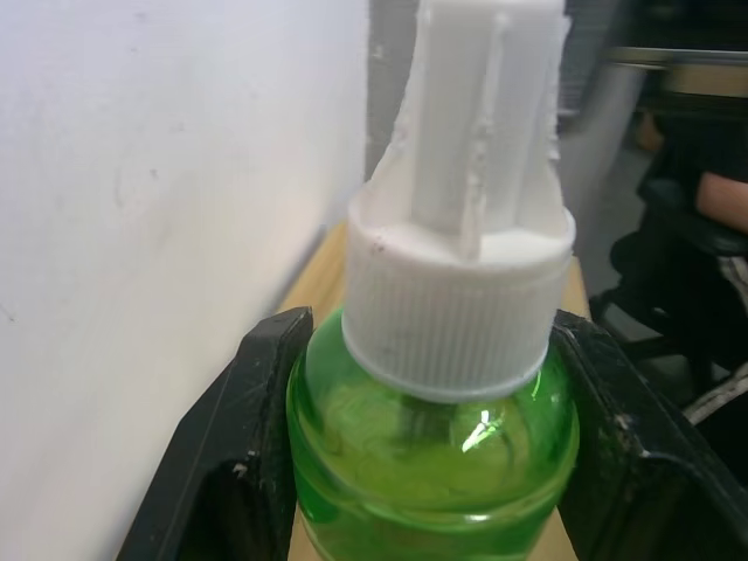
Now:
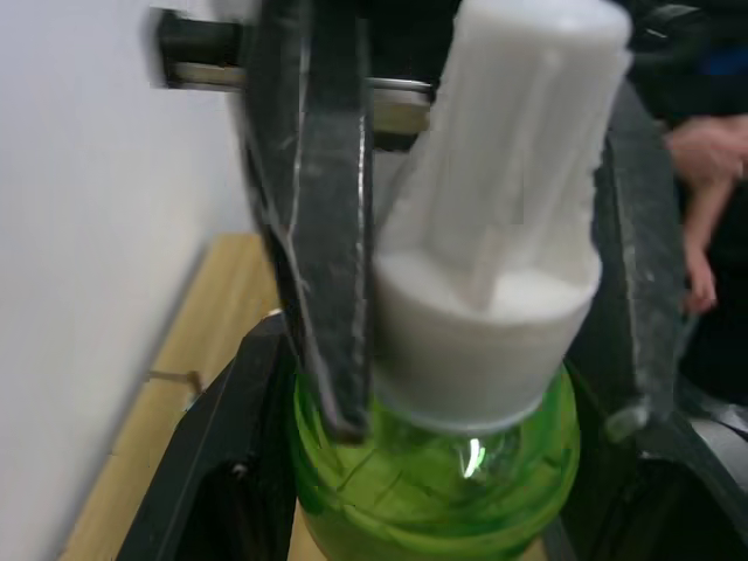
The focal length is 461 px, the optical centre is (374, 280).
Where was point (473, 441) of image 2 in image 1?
moved
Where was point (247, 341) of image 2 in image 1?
on the gripper
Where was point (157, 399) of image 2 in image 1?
hidden
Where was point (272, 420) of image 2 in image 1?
on the gripper
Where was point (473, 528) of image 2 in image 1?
moved
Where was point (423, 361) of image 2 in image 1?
moved
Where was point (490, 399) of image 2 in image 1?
moved
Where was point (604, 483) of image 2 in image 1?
on the gripper
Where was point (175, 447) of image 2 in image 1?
on the gripper
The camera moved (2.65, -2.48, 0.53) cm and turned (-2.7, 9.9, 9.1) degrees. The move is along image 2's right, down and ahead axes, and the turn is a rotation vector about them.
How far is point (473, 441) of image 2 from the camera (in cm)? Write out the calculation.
In image 1: it moved, so can't triangulate
Estimated depth: about 5.7 cm
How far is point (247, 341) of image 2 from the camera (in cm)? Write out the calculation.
In image 1: it moves with the camera, so can't triangulate
Estimated depth: about 7.3 cm
